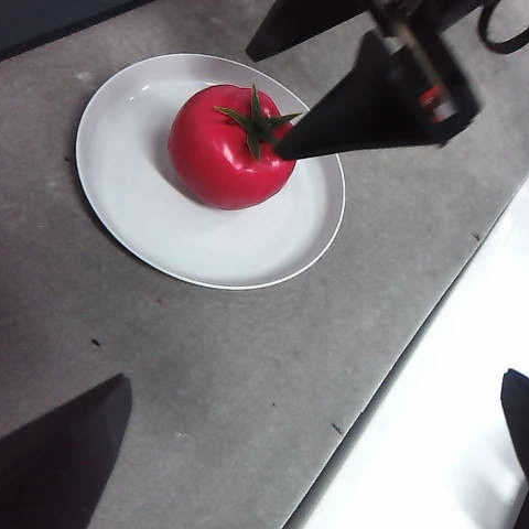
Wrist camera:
The tomato is on the left or the right of the end effector?
Answer: Left.
fingertips to the plate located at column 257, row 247, forward component along the approach axis only (millimeters)?
Answer: 231 mm.
At what distance from the camera does the tomato appear (millimeters)?
Answer: 310 mm.
Does the end effector need a leftward or rightward shift to align with the plate?
Answer: Left.
Based on the wrist camera, what up or down move of the end effector aligns it with the tomato (millimeters)?
Answer: 42 mm up.
